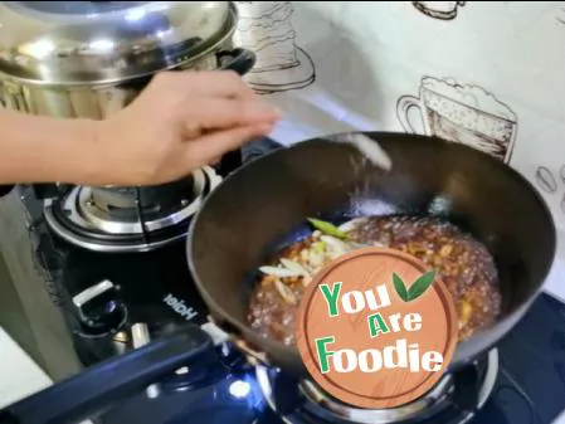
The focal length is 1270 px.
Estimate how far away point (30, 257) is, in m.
1.21
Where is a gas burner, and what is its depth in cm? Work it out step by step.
Pixel: (128, 214)
Edges: (50, 227), (219, 183)
Size in the image = √((219 − 50)² + (227 − 183)²) = 175 px
True size ≈ 16.8 cm
Distance = focal length × true size ÷ size in the image = 1270 × 16.8 ÷ 175 = 121.9 cm
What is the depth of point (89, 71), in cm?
110.3
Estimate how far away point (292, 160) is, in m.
1.18
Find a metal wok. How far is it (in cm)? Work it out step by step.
Pixel: (366, 193)
Edges: (190, 235), (548, 210)
Size in the image = √((548 − 190)² + (235 − 210)²) = 359 px
True size ≈ 32.8 cm
Distance = focal length × true size ÷ size in the image = 1270 × 32.8 ÷ 359 = 116.0 cm
